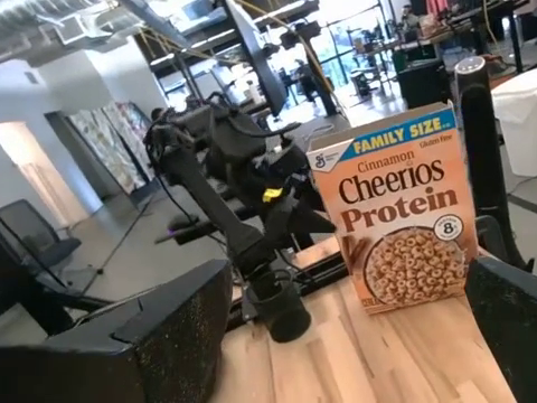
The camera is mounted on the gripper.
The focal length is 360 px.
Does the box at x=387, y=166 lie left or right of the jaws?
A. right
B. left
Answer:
A
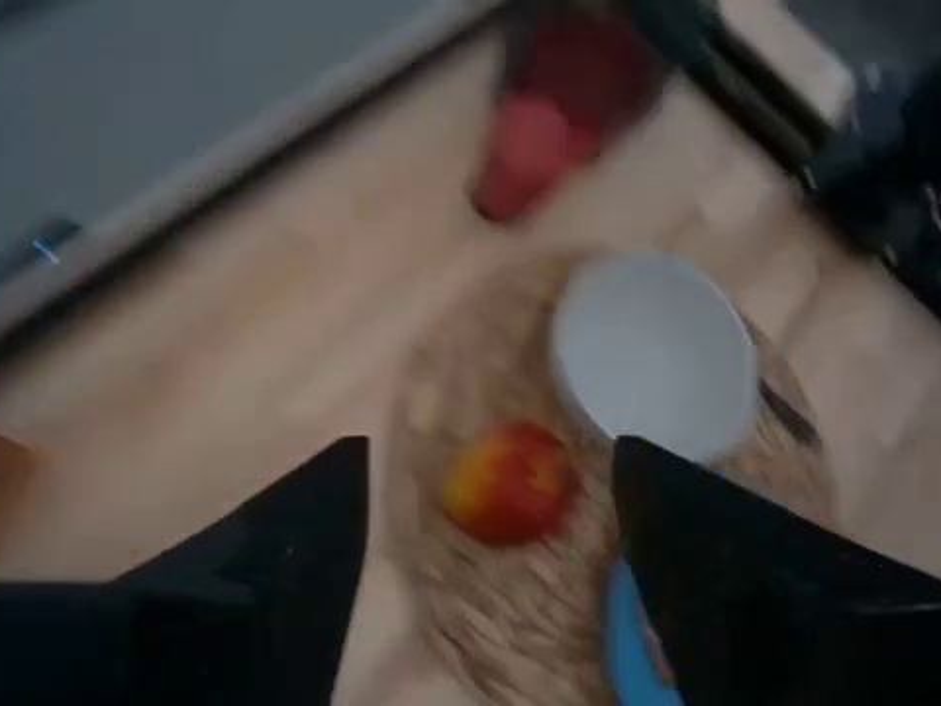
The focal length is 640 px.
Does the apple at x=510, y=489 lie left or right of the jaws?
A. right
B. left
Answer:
A
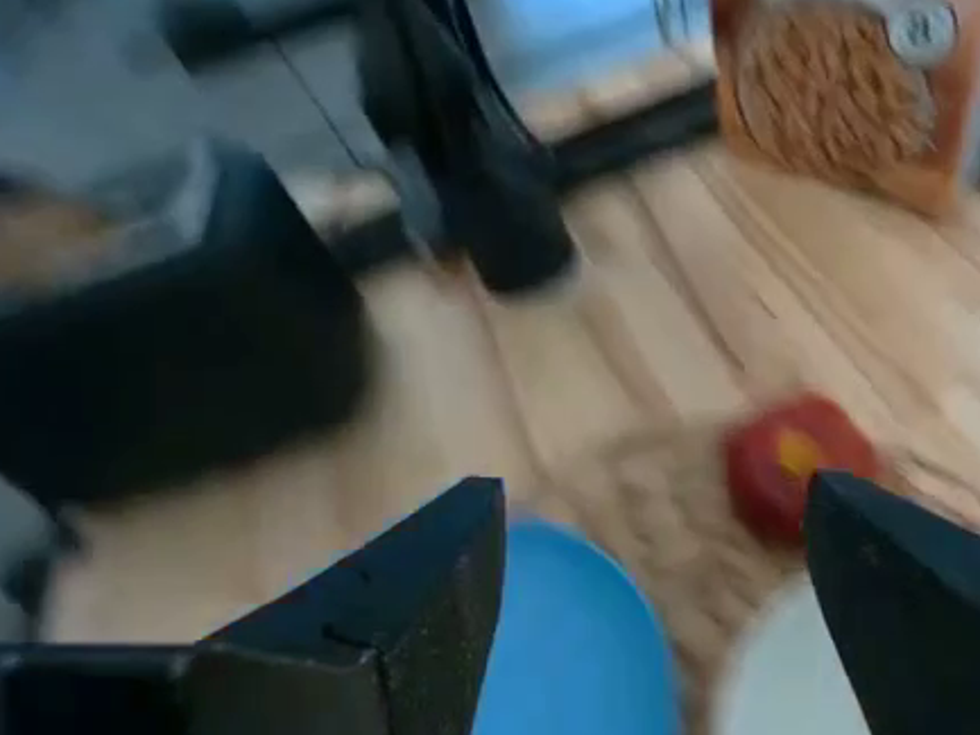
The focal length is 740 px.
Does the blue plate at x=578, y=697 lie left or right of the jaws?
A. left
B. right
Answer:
A
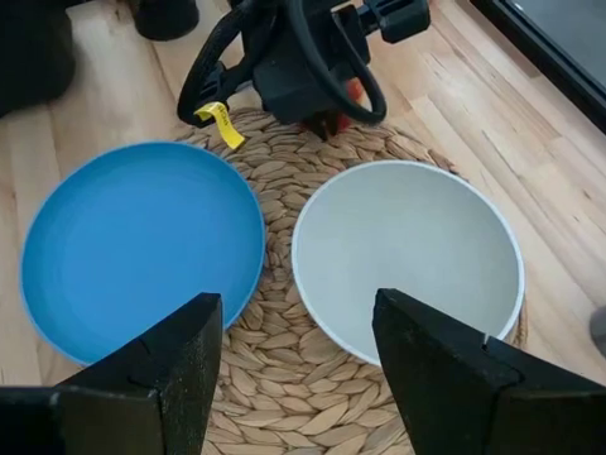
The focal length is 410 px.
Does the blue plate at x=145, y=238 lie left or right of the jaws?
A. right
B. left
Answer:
B
